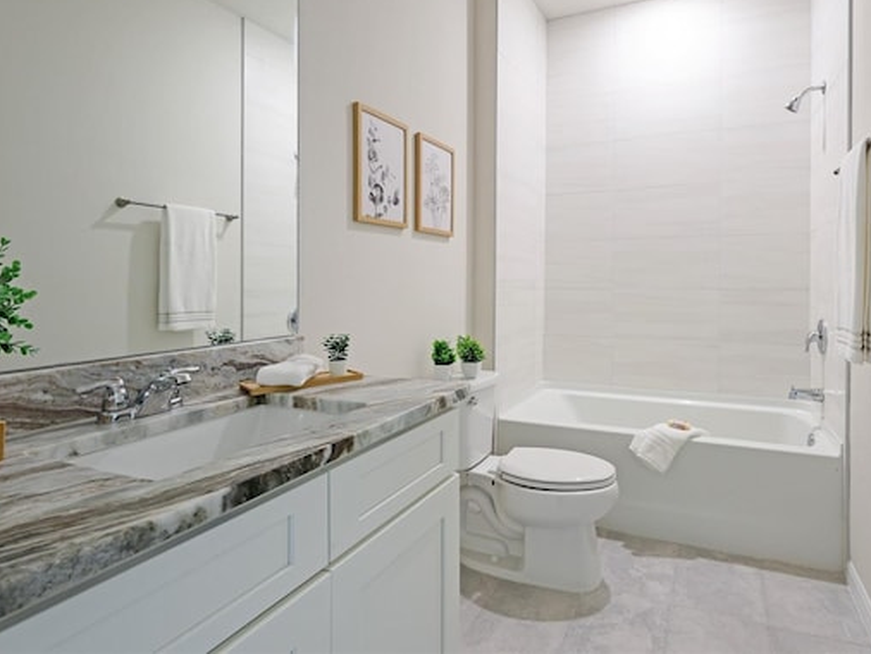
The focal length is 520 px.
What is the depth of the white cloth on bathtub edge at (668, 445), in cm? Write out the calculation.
Opposite edges: (687, 423), (646, 466)
Real size ≈ 27.0 cm
Size in the image = √((687 − 646)² + (466 − 423)²) = 59 px
Distance from the camera = focal length × real size / size in the image = 520 × 27.0 / 59 = 238.0 cm
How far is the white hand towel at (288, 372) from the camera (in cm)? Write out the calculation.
Opposite edges: (255, 383), (322, 360)
Real size ≈ 17.1 cm
Size in the image = √((322 − 255)² + (383 − 360)²) = 71 px
Distance from the camera = focal length × real size / size in the image = 520 × 17.1 / 71 = 125.2 cm
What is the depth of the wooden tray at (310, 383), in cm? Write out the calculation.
Opposite edges: (241, 391), (364, 375)
Real size ≈ 30.9 cm
Size in the image = √((364 − 241)² + (391 − 375)²) = 124 px
Distance from the camera = focal length × real size / size in the image = 520 × 30.9 / 124 = 129.6 cm
